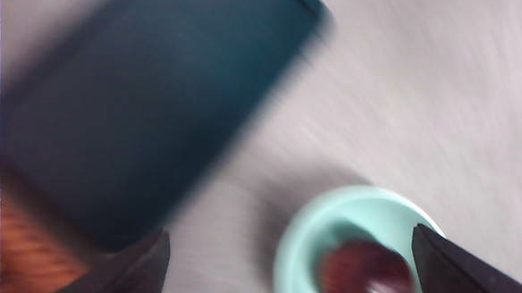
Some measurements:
The teal bowl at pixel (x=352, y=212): how far in front of the fingers, along the direction the hand points in centimeters? No need to be exact. Answer in a sentence.
The teal bowl lies ahead of the gripper tips, along the gripper axis, by 17 cm.
left/right distance from the fingertips to the teal bowl
(Unit: centimeters) No need to be exact. Answer in a sentence.
The arm's lateral step to align the jaws with the teal bowl is 5 cm right.
